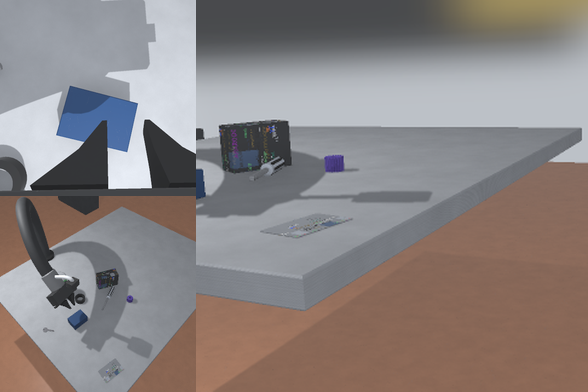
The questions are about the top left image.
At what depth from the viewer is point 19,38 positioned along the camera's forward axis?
23.7cm

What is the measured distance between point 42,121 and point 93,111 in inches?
2.71

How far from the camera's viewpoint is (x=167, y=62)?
0.246m

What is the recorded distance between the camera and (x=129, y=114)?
0.196 m

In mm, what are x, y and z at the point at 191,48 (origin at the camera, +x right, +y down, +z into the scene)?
(123, -65, 251)

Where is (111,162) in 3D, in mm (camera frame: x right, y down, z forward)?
(16, 75, 225)

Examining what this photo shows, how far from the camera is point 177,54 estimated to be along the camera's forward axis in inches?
9.77

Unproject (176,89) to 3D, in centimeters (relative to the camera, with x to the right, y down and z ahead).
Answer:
(9.9, -1.1, 24.2)

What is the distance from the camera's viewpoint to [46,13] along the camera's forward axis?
244 mm

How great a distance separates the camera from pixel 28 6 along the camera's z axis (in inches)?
9.59

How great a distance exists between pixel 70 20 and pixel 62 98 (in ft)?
0.325

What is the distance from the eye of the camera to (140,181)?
0.224m

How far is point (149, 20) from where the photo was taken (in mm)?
252

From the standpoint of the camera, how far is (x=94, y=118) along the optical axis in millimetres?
193
